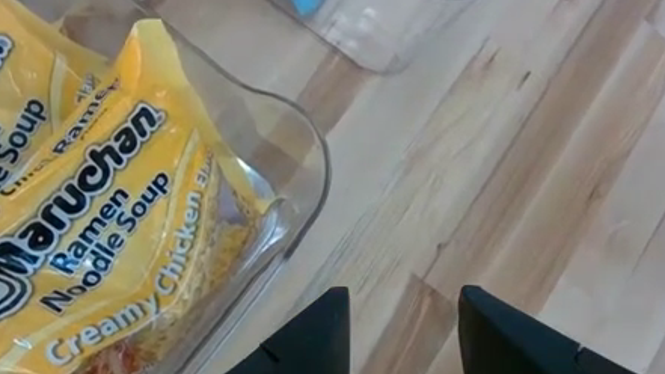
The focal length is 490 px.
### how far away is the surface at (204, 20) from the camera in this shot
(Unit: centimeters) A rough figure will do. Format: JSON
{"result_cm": 30}

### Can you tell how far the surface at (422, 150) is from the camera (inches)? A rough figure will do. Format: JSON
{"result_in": 12}

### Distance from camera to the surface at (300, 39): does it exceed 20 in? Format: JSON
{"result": false}

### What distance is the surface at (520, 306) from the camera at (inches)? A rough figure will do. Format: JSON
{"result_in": 12}

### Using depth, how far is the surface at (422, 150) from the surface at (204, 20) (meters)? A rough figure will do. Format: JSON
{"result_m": 0.15}

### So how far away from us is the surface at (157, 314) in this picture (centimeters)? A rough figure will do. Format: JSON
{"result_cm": 19}

